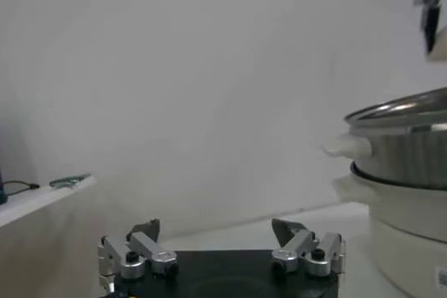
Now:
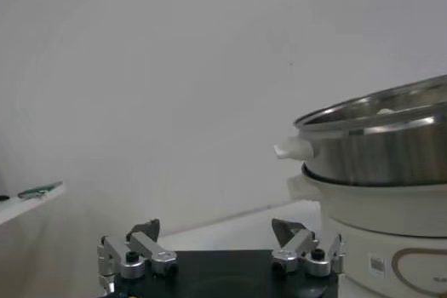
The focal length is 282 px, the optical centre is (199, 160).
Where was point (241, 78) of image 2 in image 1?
[279, 72]
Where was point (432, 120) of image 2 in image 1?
out of view
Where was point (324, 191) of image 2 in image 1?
[381, 193]
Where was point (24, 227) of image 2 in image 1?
[52, 216]
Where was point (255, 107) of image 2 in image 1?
[292, 103]
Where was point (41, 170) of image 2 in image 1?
[70, 161]
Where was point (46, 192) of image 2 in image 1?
[77, 182]
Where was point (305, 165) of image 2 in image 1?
[354, 165]
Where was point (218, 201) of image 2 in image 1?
[248, 200]
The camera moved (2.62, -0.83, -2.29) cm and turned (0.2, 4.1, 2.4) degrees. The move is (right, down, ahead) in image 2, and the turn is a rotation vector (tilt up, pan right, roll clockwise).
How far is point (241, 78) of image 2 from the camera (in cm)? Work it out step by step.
Same point in image 1: (279, 72)
Lens distortion: small
Without the rotation = (279, 72) rotated by (-0.2, -4.1, -2.4) degrees = (254, 72)
Parallax in x = 254 - 241 = 13 px
Pixels from centre = 254 - 199 = 55 px
Depth = (focal length * move right - pixels from centre * move ahead) / parallax = (282 * 2.62 - 55 * (-2.29)) / 13 = (738.84 - (-125.95)) / 13 = 864.79 / 13 = 66.5 cm
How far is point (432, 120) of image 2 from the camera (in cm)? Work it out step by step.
Same point in image 1: out of view, so can't triangulate
Depth: about 24.6 cm
